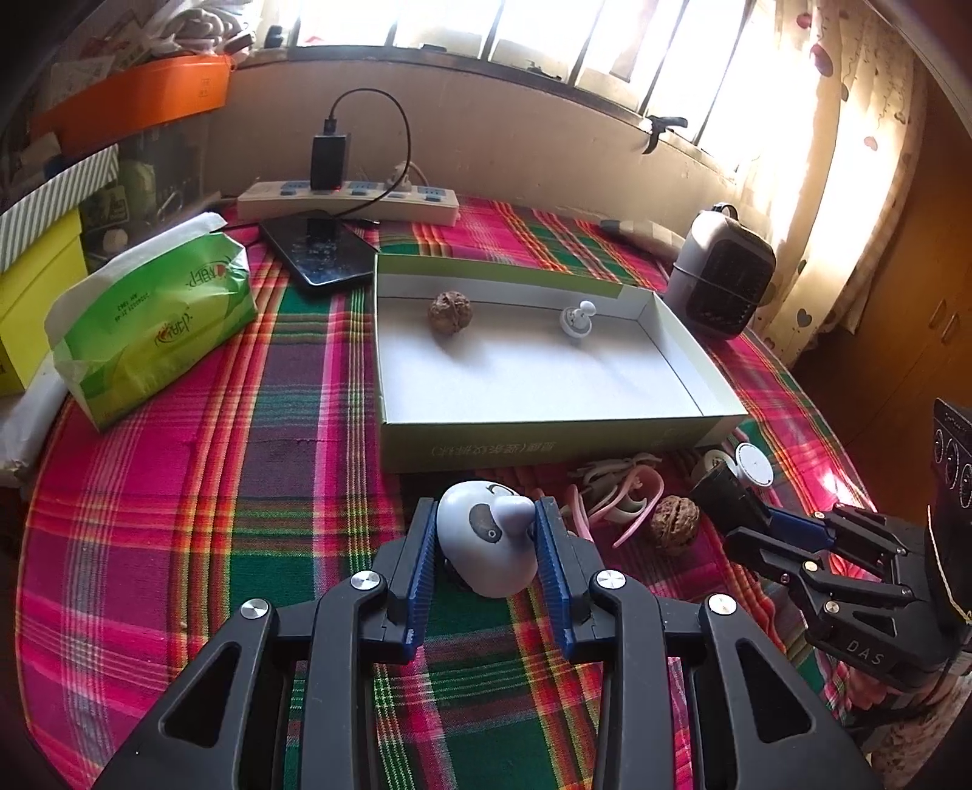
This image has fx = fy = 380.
Which has the lower depth value, the walnut seen at (450, 313) or the power strip?
the walnut
Edge to edge, how wide is the walnut seen at (450, 313)?
3 cm
Estimate the distance that separates the green tissue pack seen at (197, 275) and the power strip seen at (268, 199).
21 cm
In this picture, how far from the camera is the green tissue pack?
16 cm
